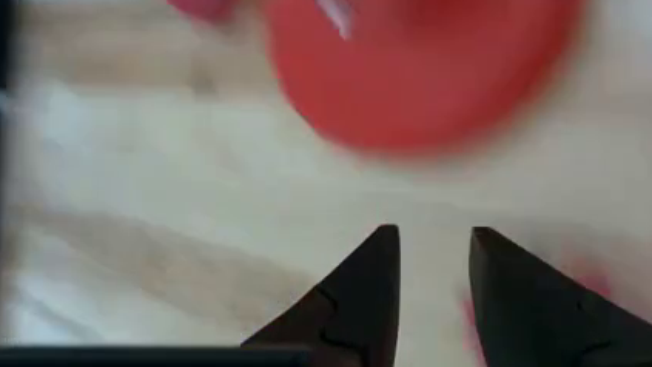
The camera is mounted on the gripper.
Which would the camera see as farther away: the spot at pixel (571, 265) or the spot at pixel (108, 16)?
Answer: The spot at pixel (108, 16).
hey which is further back, the spot at pixel (252, 293) or the spot at pixel (617, 62)
Answer: The spot at pixel (252, 293).
How much depth separates the spot at pixel (501, 40) from the spot at pixel (387, 43)?
Answer: 3 centimetres.
